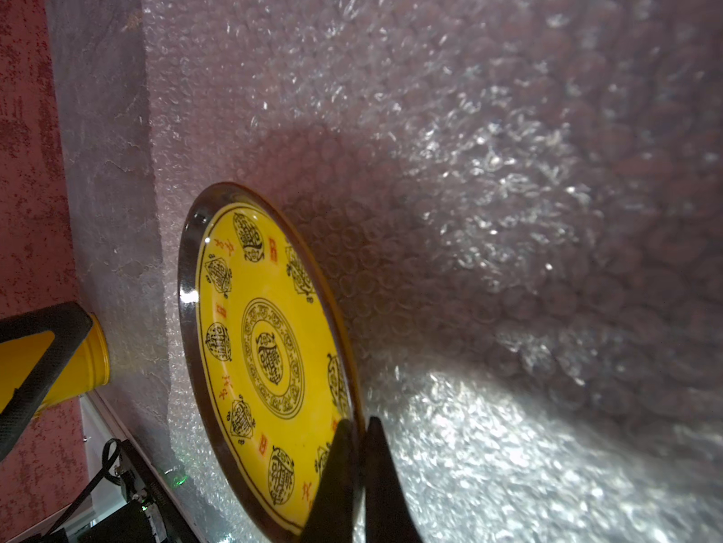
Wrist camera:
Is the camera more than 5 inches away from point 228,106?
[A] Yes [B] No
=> [A]
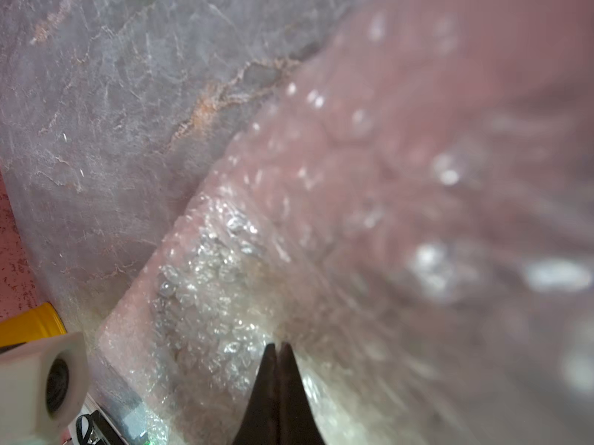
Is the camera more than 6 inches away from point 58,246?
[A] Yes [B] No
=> [A]
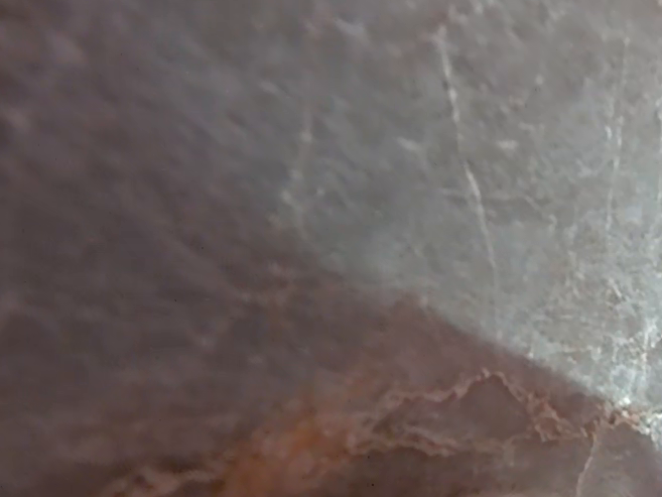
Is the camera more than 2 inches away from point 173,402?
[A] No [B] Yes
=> [B]
